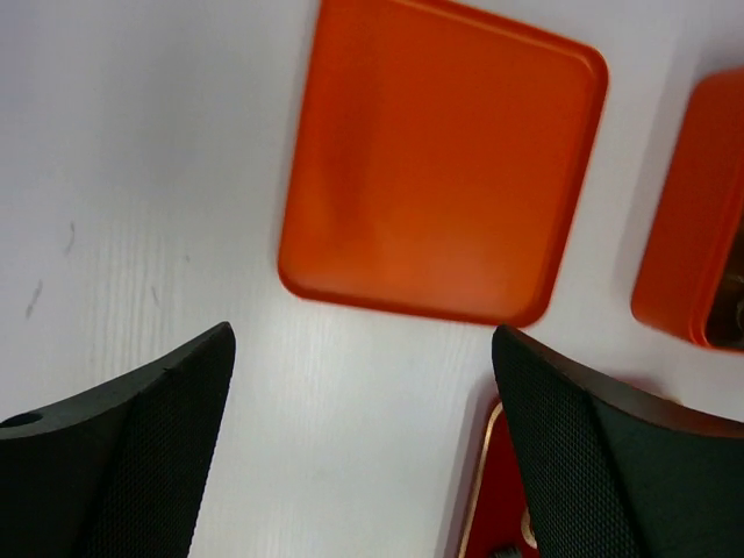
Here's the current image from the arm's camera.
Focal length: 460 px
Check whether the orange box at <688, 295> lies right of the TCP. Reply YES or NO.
YES
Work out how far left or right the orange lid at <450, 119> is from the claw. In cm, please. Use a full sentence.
The left/right displacement of the orange lid at <450, 119> relative to the tool tip is 5.3cm right.
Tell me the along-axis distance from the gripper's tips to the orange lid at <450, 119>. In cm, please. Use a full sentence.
Along the tool axis, the orange lid at <450, 119> sits beyond the tool tip by 17.5cm.
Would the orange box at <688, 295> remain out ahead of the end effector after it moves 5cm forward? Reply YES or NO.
YES
